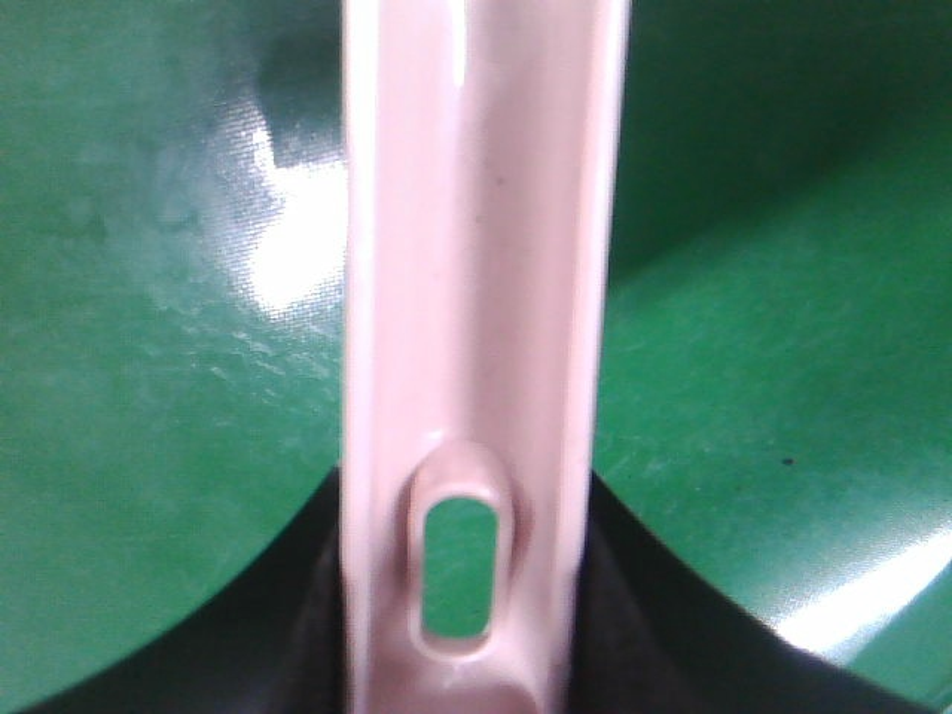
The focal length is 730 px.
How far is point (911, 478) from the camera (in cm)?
19.3
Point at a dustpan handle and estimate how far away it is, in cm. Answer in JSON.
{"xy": [481, 110], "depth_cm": 11.1}
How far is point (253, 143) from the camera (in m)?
0.161
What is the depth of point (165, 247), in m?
0.174
